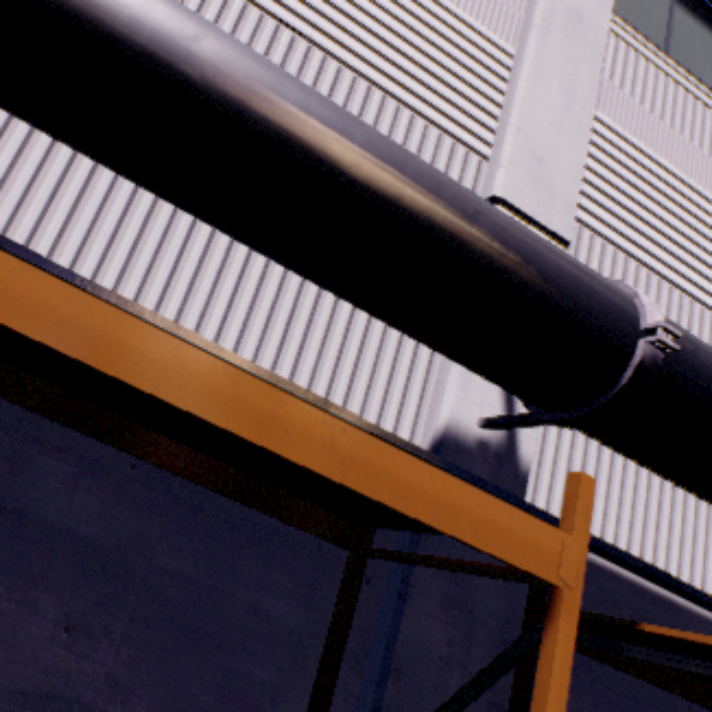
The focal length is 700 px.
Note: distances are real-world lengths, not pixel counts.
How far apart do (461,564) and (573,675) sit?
2649mm

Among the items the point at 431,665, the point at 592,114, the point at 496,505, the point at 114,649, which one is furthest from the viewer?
the point at 592,114

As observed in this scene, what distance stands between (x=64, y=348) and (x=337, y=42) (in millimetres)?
4657

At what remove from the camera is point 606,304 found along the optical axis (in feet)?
16.2

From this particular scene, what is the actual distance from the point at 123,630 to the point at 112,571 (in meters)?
0.36

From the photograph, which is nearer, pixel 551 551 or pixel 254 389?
pixel 254 389

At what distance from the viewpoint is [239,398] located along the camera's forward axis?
9.74ft

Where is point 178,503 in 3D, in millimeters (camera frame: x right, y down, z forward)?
(-1232, 990, 4694)

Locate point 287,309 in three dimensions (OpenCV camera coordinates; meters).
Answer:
(-0.57, -0.38, 5.42)

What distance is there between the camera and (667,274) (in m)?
8.18

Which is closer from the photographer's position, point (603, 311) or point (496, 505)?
point (496, 505)

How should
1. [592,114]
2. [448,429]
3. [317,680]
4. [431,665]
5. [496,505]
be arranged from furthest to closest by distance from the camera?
[592,114]
[448,429]
[431,665]
[317,680]
[496,505]

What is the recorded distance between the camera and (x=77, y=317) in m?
2.61

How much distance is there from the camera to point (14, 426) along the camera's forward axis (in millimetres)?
4139

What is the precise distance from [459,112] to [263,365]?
338cm

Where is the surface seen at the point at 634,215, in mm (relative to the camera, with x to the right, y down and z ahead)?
(2857, -1547, 8062)

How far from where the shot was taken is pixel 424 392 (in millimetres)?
6056

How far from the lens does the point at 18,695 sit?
156 inches

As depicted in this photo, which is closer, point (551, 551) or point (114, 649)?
point (551, 551)

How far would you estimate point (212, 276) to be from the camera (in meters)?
5.10

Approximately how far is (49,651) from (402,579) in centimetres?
252

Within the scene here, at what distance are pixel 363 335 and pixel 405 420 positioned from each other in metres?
0.76

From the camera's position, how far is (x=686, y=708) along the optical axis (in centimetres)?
712
